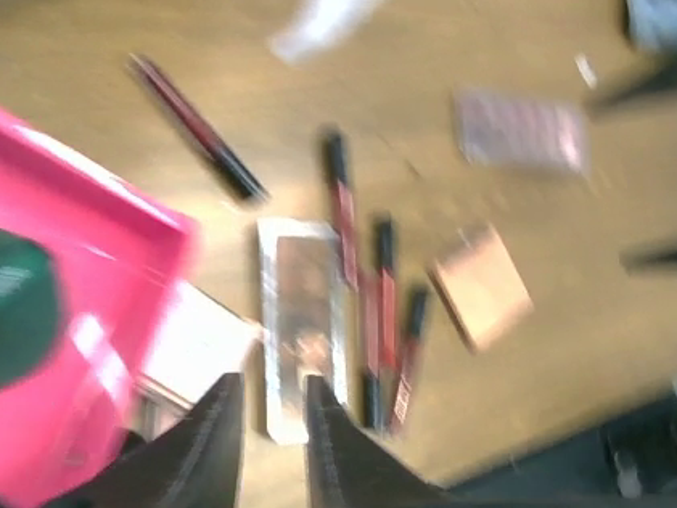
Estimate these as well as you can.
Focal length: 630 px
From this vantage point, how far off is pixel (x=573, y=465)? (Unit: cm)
49.4 centimetres
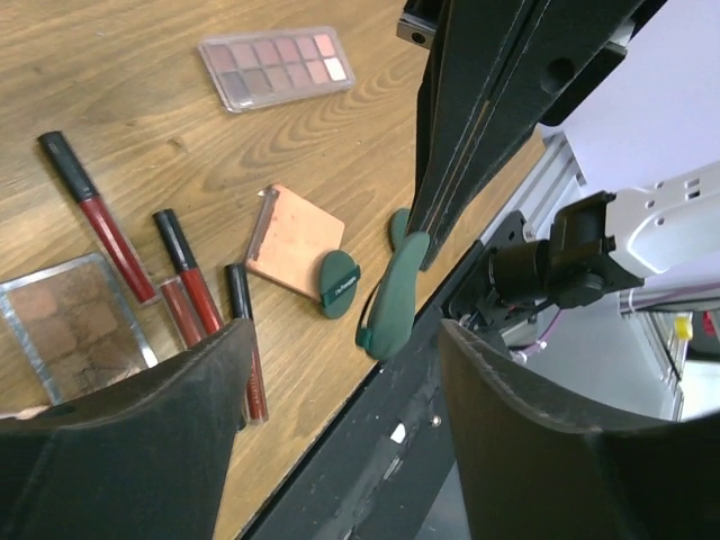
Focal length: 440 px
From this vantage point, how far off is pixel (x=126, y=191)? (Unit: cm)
25.9 centimetres
